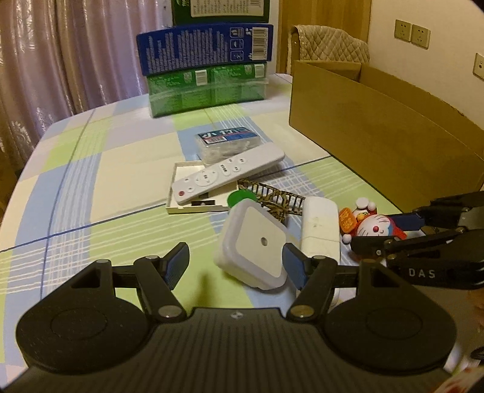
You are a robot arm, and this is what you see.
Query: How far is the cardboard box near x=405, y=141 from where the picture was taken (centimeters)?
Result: 20.6
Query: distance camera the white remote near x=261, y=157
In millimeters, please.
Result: 280
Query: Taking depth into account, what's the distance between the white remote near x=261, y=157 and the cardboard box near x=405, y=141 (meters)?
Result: 0.184
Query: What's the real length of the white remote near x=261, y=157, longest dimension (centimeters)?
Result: 14.6
